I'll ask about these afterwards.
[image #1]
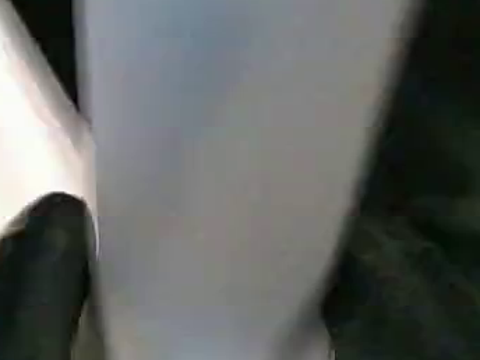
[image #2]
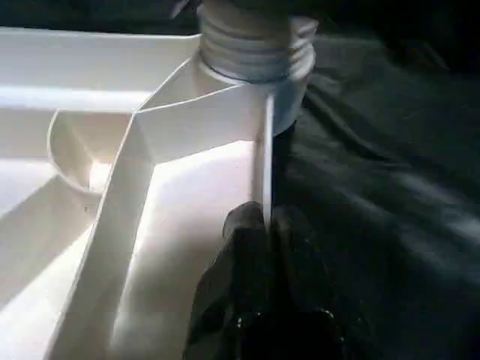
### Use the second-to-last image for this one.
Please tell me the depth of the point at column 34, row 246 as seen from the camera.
About 6.6 cm.

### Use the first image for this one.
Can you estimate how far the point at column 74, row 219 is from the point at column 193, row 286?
About 2.1 cm.

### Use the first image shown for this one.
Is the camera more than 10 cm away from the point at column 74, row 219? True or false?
False.

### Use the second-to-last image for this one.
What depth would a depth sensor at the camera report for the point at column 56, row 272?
About 6.5 cm.

